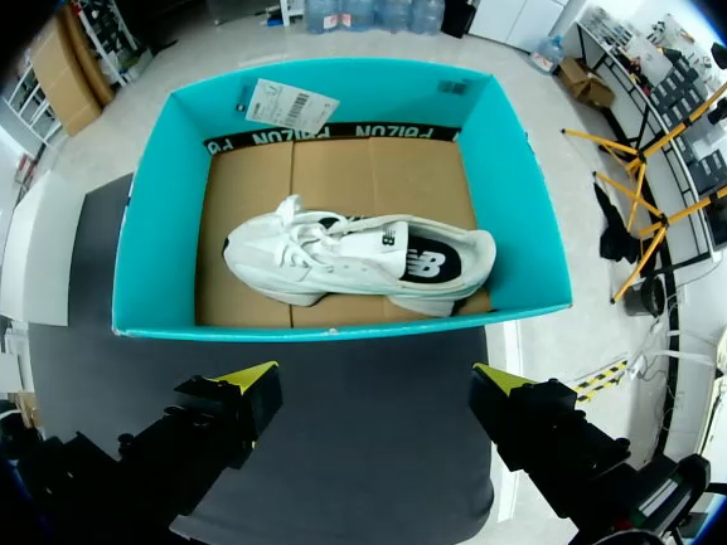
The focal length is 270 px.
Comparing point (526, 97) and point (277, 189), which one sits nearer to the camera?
point (277, 189)

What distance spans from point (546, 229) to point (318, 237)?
0.710 feet

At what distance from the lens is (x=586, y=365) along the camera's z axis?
1054 millimetres

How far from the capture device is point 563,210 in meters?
1.238

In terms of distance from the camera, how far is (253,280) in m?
0.271

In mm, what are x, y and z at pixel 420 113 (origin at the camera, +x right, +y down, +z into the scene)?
(75, -219, 315)

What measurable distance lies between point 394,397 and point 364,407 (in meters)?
0.039

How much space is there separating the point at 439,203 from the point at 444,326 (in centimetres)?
22.9

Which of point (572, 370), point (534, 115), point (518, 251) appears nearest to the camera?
point (518, 251)

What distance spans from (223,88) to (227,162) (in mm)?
135

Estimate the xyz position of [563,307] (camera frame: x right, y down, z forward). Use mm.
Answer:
(164, 29, 173)

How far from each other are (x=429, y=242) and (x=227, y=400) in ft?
0.852

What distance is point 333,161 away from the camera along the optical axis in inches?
14.07

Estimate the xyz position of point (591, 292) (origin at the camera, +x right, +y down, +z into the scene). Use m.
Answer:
(1.334, 0.117, 1.141)

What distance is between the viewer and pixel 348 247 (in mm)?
237

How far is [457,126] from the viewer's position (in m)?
0.337

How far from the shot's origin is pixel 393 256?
22.2cm

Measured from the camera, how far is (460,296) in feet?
0.847

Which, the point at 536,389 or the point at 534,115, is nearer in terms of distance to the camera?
the point at 536,389

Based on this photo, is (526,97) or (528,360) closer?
(528,360)

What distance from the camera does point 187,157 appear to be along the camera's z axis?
27.8 centimetres

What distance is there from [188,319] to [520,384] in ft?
1.147

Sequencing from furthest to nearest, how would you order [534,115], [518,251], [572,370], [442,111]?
[534,115], [572,370], [442,111], [518,251]
